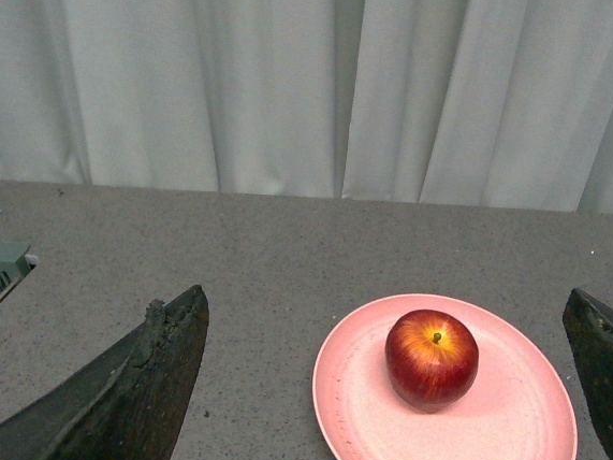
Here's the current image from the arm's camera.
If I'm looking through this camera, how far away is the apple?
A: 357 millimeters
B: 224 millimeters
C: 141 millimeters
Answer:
A
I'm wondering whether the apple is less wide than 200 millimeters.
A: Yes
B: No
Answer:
A
